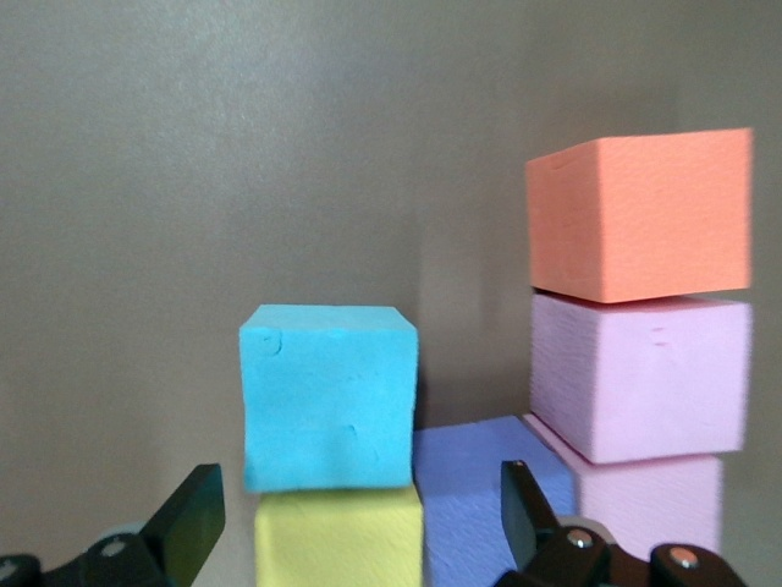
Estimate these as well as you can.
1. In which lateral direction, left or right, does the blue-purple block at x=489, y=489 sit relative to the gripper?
right
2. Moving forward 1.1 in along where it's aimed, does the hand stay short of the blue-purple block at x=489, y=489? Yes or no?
no
